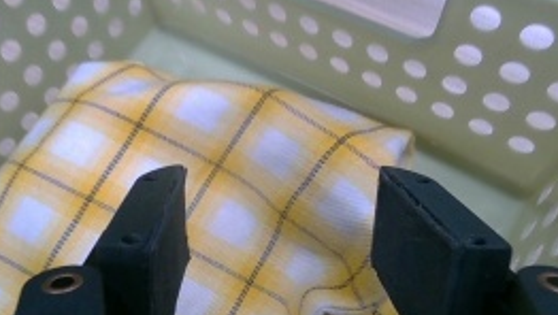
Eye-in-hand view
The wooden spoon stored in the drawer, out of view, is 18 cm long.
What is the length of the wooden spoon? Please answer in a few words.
18 cm
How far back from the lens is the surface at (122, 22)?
It's about 22cm away.
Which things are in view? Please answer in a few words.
A checked cloth, a perforated basket and gripper fingers
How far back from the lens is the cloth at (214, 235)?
Around 15cm.
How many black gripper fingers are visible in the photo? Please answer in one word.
Two
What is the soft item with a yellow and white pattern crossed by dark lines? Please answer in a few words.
A checked cloth
